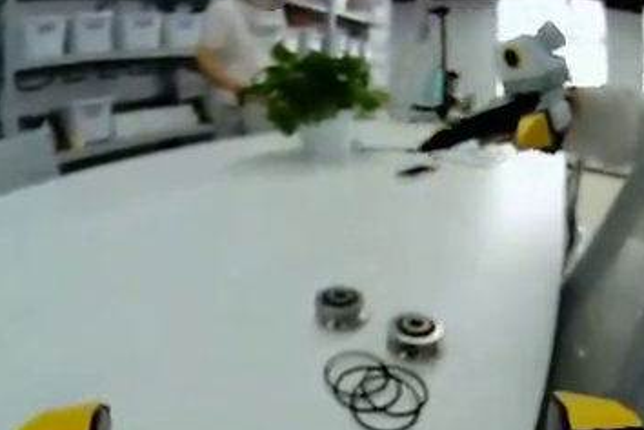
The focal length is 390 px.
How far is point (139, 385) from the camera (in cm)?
22.9
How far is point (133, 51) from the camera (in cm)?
193.0
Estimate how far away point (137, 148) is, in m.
2.50
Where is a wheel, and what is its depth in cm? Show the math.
Position in the image: (341, 308)
Edge pixels: (315, 308), (362, 308)
Span in the image = 362 - 315 = 47 px
Real span ~ 3.8 cm
Distance from the camera = focal length * real span / span in the image = 390 * 3.8 / 47 = 31.5 cm
